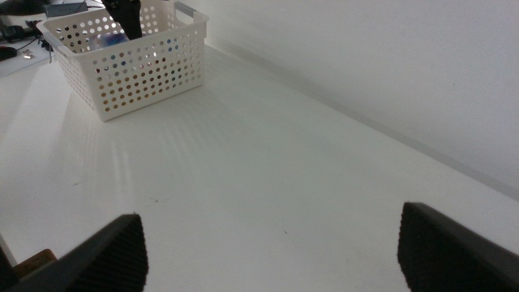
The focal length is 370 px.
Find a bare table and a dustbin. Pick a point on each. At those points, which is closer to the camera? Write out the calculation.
Bare table: at (268, 162), depth ≈ 58.8 cm
Dustbin: at (139, 66), depth ≈ 66.0 cm
Compare the depths: 58.8 < 66.0
Closer: bare table
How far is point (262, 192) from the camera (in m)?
0.54
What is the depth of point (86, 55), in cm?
58.0
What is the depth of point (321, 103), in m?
0.73
